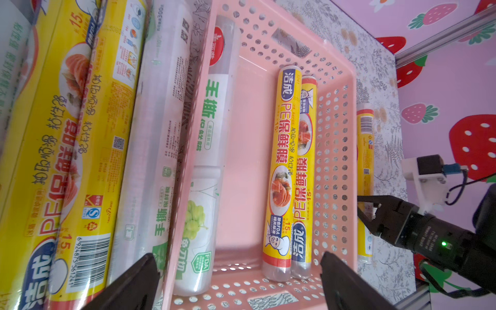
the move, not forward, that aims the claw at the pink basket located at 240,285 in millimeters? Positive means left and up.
(2, -136)
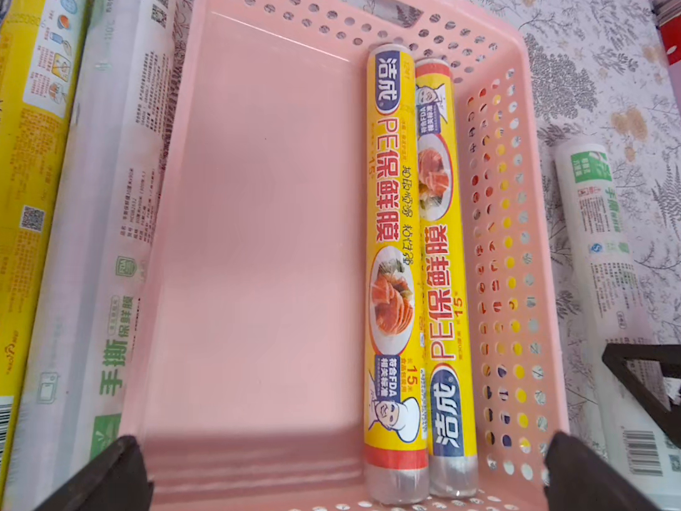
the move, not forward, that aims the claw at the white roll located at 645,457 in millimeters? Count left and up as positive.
(-237, -232)
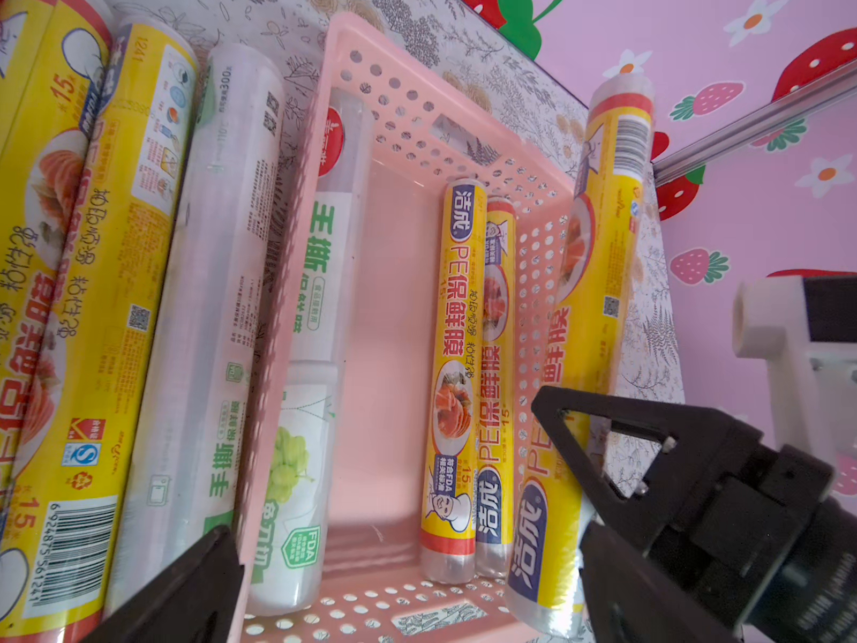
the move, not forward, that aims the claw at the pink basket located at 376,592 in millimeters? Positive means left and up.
(25, -155)
